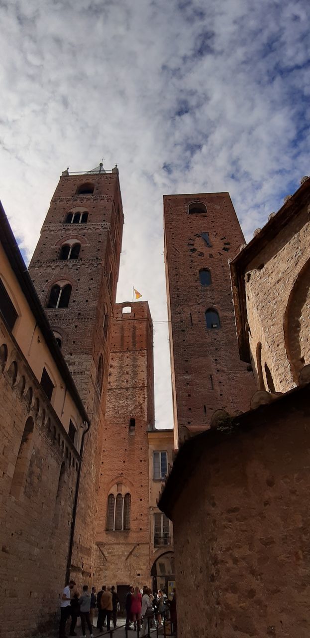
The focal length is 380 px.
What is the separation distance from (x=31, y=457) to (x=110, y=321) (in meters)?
13.2

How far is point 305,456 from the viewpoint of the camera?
12.4 feet

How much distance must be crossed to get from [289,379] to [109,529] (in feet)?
59.1

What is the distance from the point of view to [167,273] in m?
19.2

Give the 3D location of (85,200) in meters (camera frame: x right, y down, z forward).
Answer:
(-4.73, -8.12, 26.06)

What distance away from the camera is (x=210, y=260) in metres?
18.2

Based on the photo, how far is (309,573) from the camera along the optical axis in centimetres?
337

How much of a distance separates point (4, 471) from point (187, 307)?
410 inches

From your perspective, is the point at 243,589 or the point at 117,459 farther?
the point at 117,459

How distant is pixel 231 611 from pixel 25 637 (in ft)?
22.2

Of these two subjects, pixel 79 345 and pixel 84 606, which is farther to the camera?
pixel 79 345

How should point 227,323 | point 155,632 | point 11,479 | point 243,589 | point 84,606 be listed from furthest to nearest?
point 227,323 → point 155,632 → point 84,606 → point 11,479 → point 243,589

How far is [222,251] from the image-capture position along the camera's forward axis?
18.6m

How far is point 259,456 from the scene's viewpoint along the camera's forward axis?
4098mm

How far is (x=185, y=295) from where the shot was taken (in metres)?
16.8

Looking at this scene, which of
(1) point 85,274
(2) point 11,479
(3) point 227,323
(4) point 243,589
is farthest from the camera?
(1) point 85,274

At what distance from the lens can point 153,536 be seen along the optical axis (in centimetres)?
1975

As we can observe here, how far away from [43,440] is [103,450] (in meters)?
14.2

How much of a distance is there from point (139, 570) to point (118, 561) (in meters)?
1.15

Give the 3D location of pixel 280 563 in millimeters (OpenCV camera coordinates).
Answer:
(1169, 2275, 3549)

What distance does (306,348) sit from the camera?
6082 millimetres

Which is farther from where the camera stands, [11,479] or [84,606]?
[84,606]

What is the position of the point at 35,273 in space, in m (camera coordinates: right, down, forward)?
(-6.37, -2.39, 20.22)
